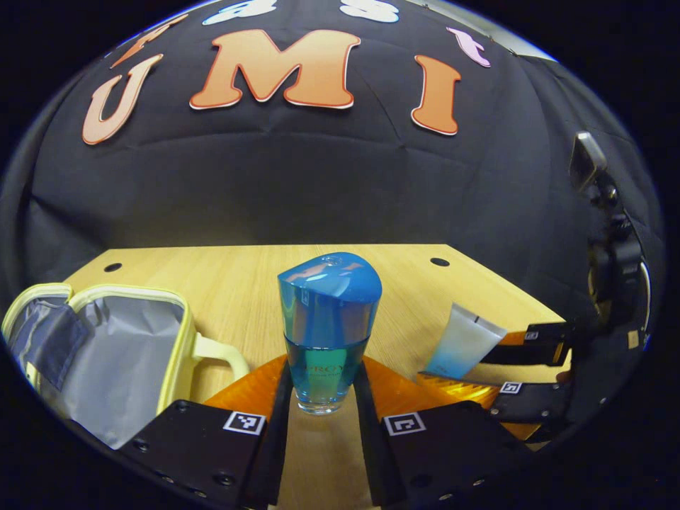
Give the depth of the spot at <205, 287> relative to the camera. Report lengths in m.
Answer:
About 0.357 metres.
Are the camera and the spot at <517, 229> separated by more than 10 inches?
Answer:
Yes.
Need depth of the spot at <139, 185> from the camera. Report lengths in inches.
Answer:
About 14.5 inches.
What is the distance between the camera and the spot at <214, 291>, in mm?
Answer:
About 348 millimetres.
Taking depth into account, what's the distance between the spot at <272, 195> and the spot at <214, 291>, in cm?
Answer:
About 27.8 centimetres.
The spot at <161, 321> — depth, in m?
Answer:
About 0.211 metres.
